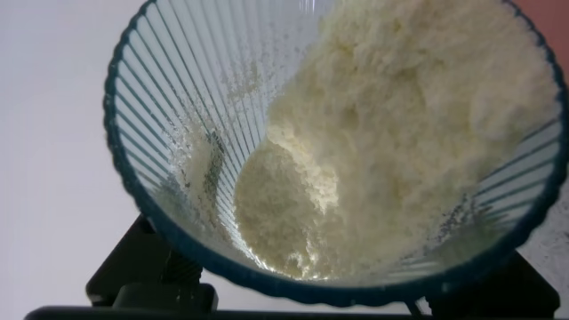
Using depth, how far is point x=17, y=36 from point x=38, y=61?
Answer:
Just about 2.0 in.
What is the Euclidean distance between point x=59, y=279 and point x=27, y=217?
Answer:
About 3.7 in.
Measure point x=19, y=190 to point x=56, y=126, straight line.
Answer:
4.0 in
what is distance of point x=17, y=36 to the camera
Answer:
It's about 15.3 in away.
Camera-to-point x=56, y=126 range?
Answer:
Depth: 14.9 in.
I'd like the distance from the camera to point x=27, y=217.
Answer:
Maybe 15.1 in.
